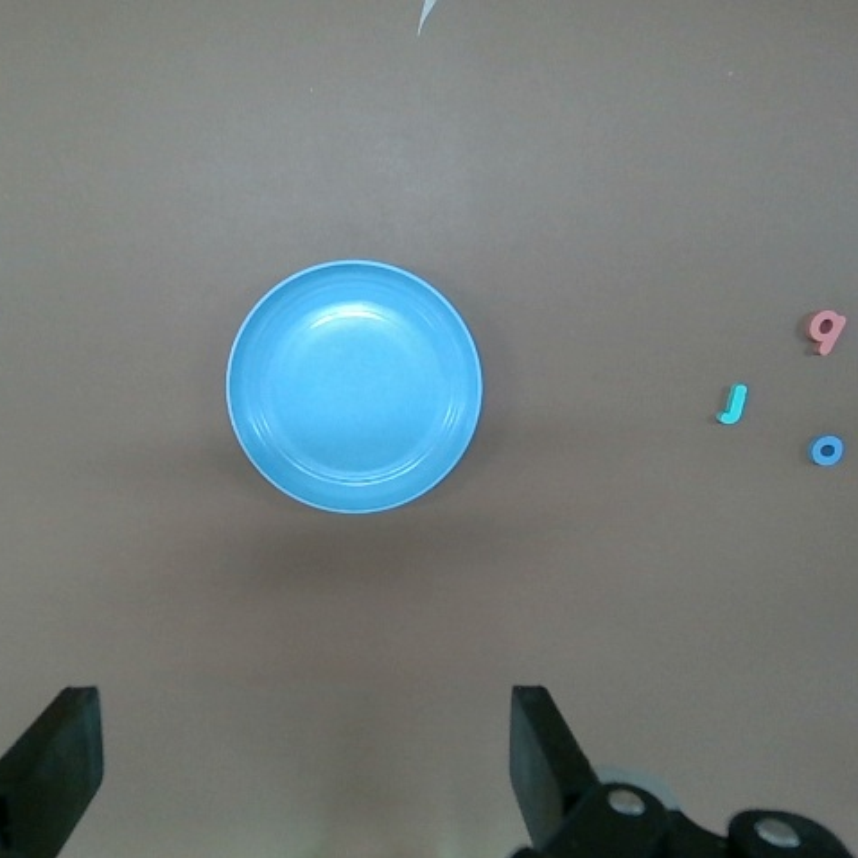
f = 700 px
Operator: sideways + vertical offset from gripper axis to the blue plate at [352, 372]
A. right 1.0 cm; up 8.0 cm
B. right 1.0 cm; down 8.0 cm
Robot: A
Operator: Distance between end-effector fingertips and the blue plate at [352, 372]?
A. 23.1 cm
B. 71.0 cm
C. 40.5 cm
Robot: C
